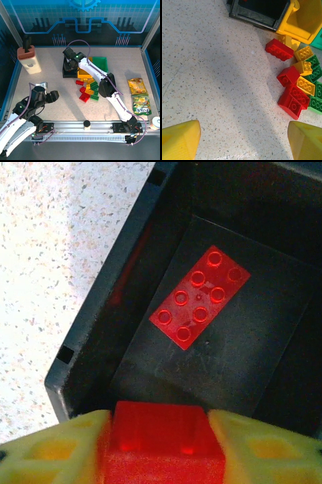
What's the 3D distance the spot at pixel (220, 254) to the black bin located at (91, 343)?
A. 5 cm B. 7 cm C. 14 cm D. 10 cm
D. 10 cm
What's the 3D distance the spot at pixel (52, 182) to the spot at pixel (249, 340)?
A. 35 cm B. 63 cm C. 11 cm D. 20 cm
D. 20 cm
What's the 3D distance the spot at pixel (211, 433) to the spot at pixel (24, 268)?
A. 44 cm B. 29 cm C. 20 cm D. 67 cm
C. 20 cm
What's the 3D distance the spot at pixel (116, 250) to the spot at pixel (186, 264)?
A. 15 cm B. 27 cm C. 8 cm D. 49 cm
C. 8 cm
